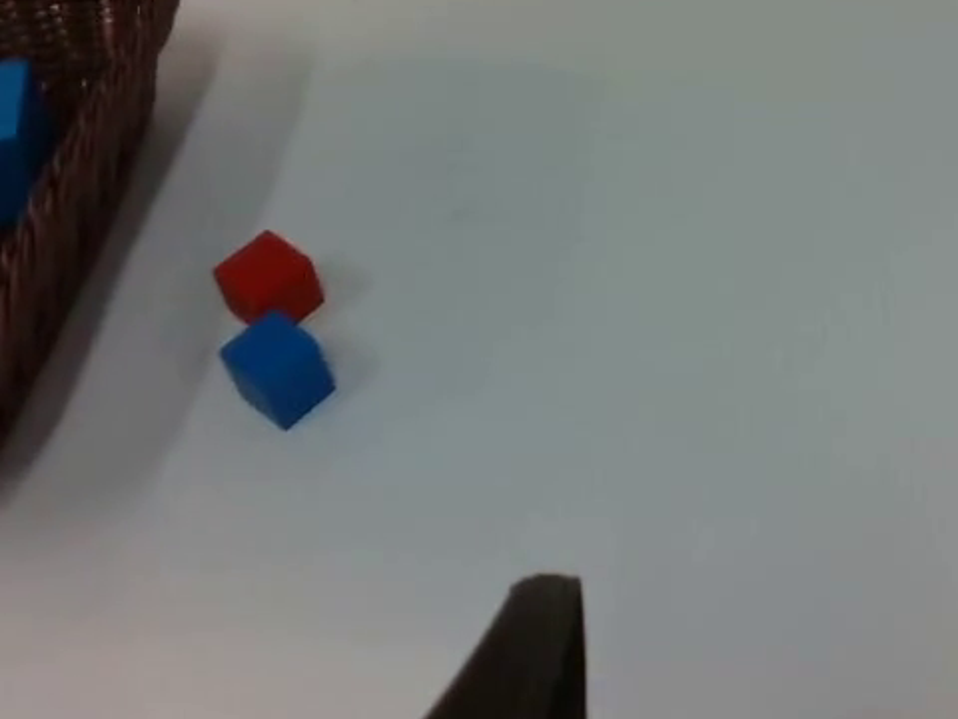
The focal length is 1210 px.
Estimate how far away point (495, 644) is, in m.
0.100
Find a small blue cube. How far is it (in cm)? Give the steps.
Position in the image: (276, 364)
Endpoints: (246, 329), (311, 408)
Size in pixels = sqrt((311 - 246)^2 + (408 - 329)^2) = 102 px
True size ≈ 4.0 cm
Depth = focal length * true size / size in pixels = 1210 * 4.0 / 102 = 47.5 cm
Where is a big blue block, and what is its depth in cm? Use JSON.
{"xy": [36, 148], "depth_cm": 54.0}
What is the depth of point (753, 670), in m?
0.410
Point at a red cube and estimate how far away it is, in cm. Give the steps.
Position in the image: (268, 274)
Endpoints: (232, 312), (306, 258)
Size in pixels = sqrt((306 - 232)^2 + (312 - 258)^2) = 92 px
True size ≈ 3.9 cm
Depth = focal length * true size / size in pixels = 1210 * 3.9 / 92 = 51.3 cm
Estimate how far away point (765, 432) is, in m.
0.472
